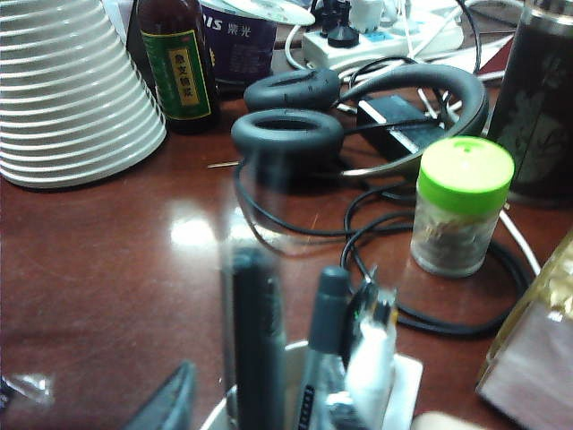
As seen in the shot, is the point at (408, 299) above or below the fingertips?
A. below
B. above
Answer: B.
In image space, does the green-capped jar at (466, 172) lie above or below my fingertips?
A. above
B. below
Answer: A.
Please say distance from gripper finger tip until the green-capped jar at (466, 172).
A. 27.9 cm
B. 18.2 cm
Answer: B.
